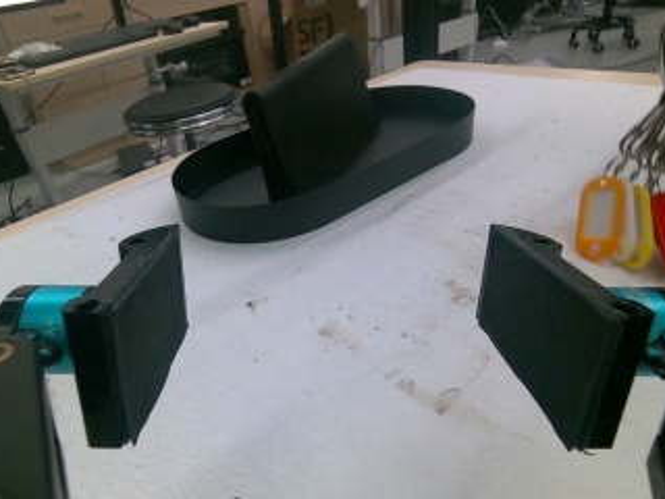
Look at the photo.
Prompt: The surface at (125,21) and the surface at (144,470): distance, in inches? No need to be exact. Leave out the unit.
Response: 83

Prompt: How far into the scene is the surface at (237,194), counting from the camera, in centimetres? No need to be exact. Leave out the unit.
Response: 38

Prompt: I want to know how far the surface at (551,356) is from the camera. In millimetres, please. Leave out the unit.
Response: 86

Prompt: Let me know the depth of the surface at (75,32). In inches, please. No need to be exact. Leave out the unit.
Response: 81

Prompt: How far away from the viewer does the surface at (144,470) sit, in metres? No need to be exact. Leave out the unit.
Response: 0.18

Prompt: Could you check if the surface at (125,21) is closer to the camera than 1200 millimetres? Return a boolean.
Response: False

